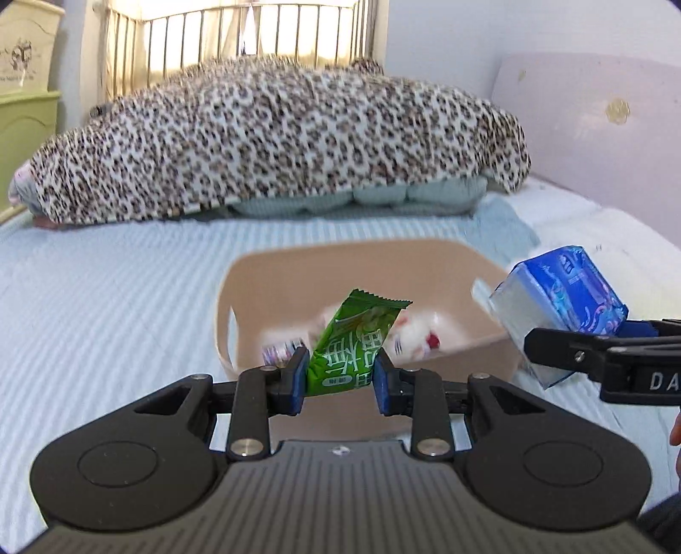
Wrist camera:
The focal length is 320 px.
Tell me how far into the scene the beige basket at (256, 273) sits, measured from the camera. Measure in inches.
approximately 14.4 inches
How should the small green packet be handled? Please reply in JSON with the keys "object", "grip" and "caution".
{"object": "small green packet", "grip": "hold it gently between the two fingers", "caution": "avoid squeezing hard, as the wrapper could burst or its contents could be crushed"}
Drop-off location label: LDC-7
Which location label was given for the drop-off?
LDC-7
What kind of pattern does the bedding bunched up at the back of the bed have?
It has a leopard-print pattern of dark spots on a pale background.
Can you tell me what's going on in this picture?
A black gripper holds a small green packet in front of a beige bin on a bed, while another black gripper at the right holds a blue and white package.
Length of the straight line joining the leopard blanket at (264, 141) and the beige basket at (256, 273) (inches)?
approximately 16.3 inches
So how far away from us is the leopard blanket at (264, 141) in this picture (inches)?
approximately 25.4 inches
